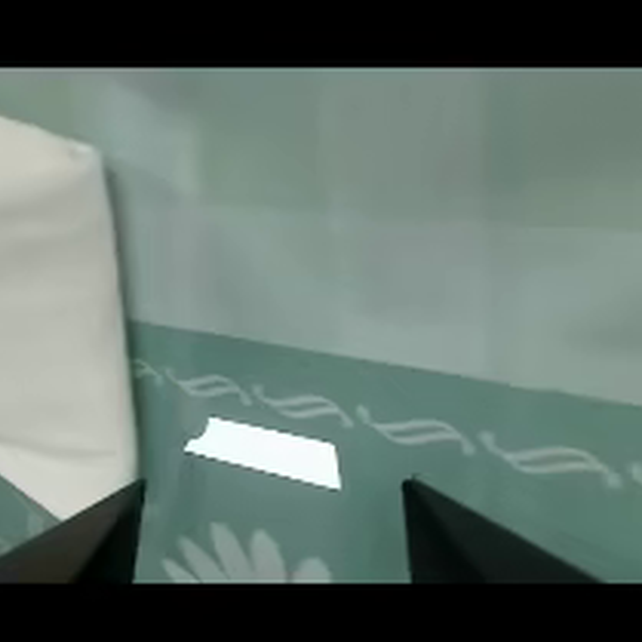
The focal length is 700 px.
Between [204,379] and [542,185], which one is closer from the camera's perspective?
[542,185]

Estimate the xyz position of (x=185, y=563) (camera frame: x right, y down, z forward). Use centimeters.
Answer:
(-5.8, 10.5, 29.5)

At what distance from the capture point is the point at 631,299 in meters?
0.160

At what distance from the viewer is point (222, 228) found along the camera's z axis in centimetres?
20.7

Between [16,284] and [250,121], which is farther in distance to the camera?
[16,284]

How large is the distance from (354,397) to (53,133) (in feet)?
0.420

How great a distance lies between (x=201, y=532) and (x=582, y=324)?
17.8cm

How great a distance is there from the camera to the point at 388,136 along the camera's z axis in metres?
0.172

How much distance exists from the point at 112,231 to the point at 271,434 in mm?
86

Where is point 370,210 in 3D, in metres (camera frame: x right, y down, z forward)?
(0.012, -0.028, 0.182)

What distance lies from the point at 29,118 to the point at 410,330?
0.142 meters

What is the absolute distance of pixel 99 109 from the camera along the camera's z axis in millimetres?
210

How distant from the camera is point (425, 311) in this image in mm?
187

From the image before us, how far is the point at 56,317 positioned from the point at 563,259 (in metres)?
0.184

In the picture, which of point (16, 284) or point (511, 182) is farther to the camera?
point (16, 284)

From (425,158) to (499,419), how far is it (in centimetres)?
7.1

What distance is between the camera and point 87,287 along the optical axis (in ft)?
0.810

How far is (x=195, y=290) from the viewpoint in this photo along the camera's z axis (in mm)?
224

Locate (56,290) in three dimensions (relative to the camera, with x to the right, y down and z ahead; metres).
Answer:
(-0.098, -0.012, 0.256)

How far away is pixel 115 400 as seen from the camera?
0.264 m

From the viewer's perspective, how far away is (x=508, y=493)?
19.8 cm
